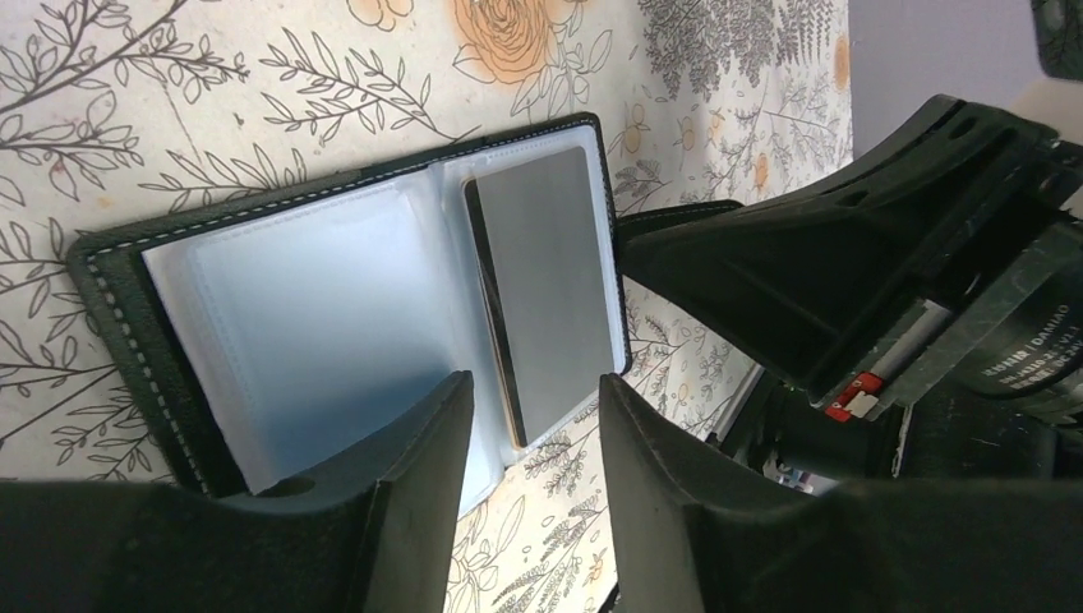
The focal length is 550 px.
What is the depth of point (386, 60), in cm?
13.6
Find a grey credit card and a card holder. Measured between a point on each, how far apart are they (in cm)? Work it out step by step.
Grey credit card: pixel (531, 207), depth ≈ 16.5 cm
Card holder: pixel (152, 318), depth ≈ 10.1 cm
Difference in the image plane ≈ 7.6 cm
Depth difference = 16.5 - 10.1 = 6.4 cm
Distance = √(difference in the image plane² + depth difference²) = √(7.6² + 6.4²) = 9.9 cm
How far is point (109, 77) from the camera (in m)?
0.097
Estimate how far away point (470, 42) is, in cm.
15.5
